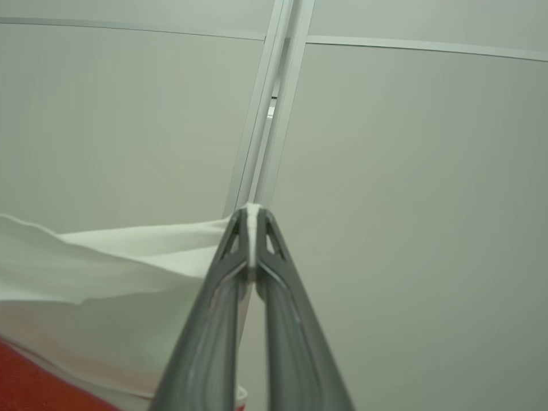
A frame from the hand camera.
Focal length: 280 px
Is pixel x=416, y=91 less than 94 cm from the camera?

Yes.

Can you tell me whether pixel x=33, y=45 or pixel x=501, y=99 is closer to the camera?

pixel x=501, y=99

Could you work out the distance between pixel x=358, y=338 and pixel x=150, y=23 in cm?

74.6

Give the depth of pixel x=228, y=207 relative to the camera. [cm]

52.5

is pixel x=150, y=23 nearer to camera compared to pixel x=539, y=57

No.

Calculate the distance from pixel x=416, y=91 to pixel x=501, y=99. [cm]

14.1

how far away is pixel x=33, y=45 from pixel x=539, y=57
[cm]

104.7

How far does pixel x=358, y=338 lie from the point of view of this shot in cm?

46.2

